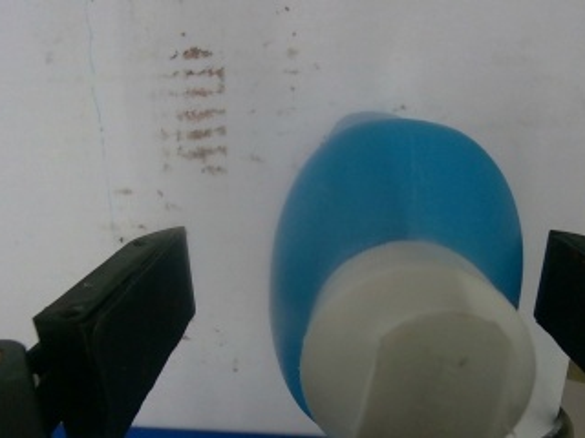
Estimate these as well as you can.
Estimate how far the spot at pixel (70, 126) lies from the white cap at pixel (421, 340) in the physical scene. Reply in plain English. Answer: Straight-line distance, the white cap at pixel (421, 340) to the spot at pixel (70, 126): 26.0cm.
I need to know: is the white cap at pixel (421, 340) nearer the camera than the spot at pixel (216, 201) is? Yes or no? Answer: yes
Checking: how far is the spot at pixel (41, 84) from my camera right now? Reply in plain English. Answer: The spot at pixel (41, 84) appears at a camera distance of 24.4cm.
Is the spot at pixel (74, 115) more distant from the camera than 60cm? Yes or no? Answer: no
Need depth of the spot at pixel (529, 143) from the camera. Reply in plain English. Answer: The camera depth at the spot at pixel (529, 143) is 21.6cm.
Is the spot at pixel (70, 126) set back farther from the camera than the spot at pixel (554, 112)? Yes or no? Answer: yes
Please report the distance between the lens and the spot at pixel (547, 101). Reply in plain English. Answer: Seen from the camera, the spot at pixel (547, 101) lies at a depth of 20.9cm.
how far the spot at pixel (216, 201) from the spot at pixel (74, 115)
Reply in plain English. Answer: Taking depth into account, the spot at pixel (216, 201) and the spot at pixel (74, 115) are 9.8cm apart.
